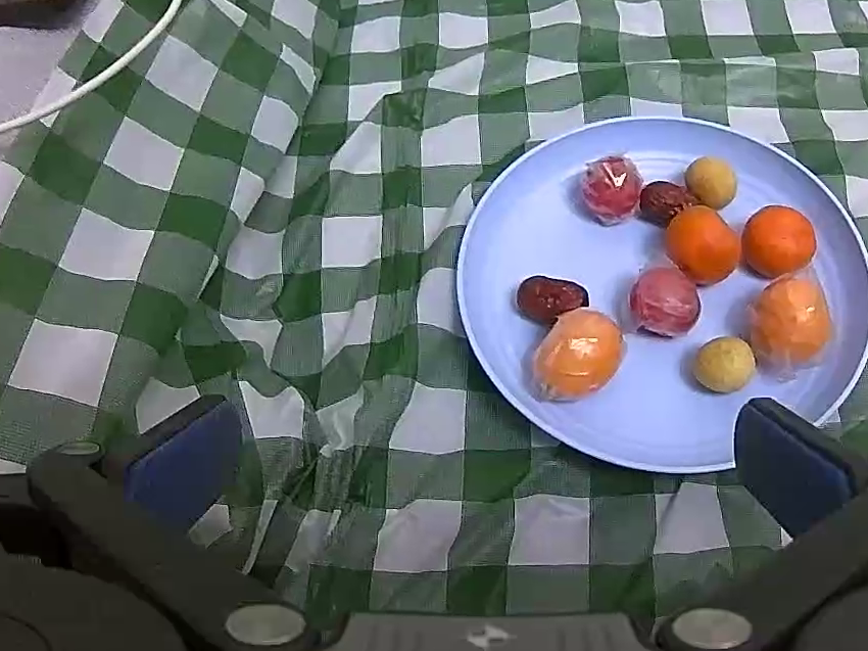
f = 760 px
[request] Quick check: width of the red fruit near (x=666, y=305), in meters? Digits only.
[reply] 0.033
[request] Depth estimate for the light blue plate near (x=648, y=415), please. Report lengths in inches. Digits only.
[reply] 12.7
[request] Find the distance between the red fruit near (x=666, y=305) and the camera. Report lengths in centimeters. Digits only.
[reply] 33.6
